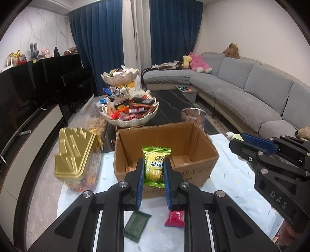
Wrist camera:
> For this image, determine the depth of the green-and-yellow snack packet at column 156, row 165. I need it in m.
Its depth is about 0.112 metres.
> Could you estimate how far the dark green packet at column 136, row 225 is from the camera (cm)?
Looks like 23.4 centimetres.
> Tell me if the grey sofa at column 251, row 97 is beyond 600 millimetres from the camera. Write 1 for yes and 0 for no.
1
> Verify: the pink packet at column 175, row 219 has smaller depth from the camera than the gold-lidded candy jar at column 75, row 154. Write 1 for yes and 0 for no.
1
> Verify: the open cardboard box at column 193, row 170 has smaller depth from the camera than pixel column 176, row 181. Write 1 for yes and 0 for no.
0
